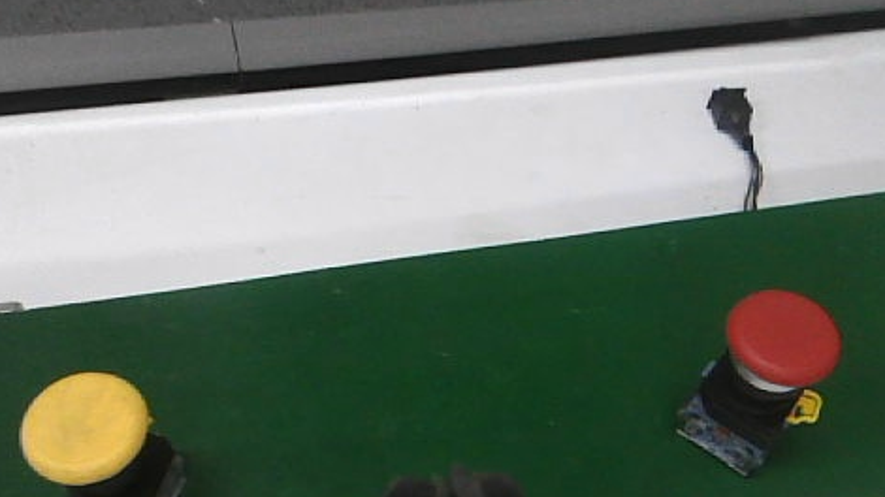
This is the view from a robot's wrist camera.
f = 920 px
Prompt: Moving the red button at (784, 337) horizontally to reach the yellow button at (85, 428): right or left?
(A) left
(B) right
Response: A

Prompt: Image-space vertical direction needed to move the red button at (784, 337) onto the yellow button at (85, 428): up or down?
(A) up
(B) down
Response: B

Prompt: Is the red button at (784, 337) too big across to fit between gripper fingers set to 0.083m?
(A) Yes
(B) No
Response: B

